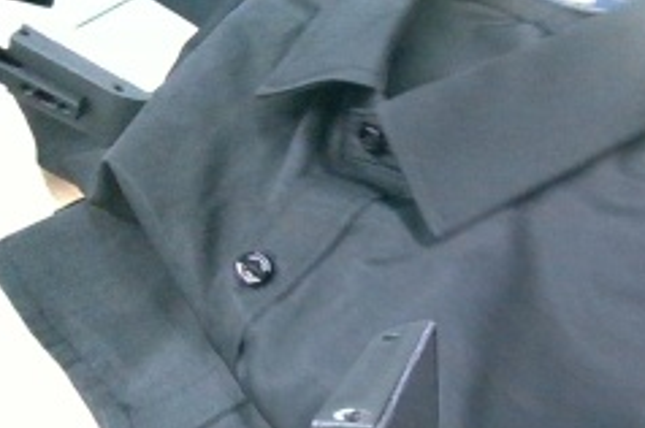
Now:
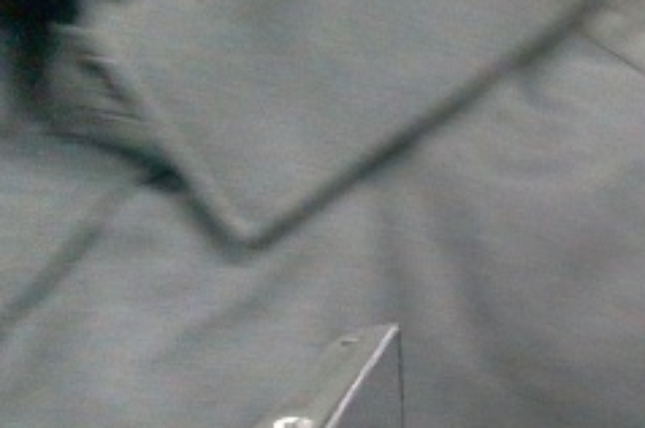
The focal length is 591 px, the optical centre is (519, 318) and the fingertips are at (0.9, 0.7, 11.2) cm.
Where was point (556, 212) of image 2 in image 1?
[628, 240]
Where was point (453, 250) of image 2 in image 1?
[556, 262]
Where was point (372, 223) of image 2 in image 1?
[509, 237]
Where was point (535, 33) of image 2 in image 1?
[631, 132]
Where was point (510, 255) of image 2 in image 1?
[592, 269]
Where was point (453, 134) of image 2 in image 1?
[570, 187]
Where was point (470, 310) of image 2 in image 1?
[554, 309]
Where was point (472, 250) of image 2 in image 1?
[568, 263]
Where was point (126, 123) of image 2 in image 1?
[371, 168]
